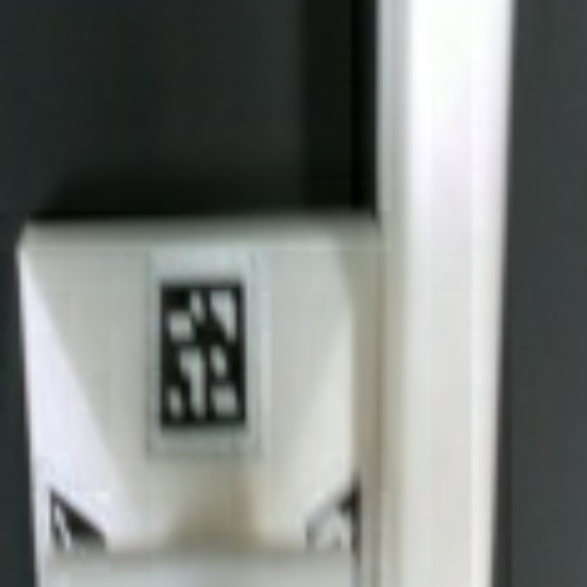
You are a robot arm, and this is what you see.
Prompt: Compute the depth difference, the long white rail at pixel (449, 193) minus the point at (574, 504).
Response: -5.4 cm.

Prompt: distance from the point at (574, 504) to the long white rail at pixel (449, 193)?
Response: 8.0 cm.

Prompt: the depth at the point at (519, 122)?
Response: 19.5 cm.

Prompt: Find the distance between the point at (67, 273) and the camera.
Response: 17.9 cm.

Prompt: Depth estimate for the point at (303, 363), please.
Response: 18.1 cm.

